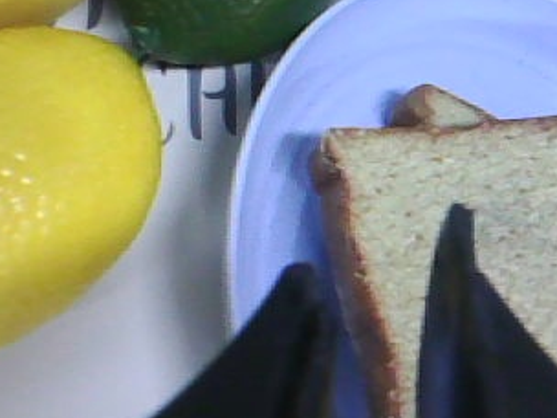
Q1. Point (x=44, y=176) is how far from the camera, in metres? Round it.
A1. About 0.18 m

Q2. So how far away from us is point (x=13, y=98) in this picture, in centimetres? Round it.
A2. About 18 cm

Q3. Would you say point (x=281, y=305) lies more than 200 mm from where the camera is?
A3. No

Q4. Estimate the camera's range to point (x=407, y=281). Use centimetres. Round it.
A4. About 23 cm

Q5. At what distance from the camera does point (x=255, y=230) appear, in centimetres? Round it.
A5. About 24 cm

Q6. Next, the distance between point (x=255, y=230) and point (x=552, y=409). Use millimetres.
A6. About 164 mm

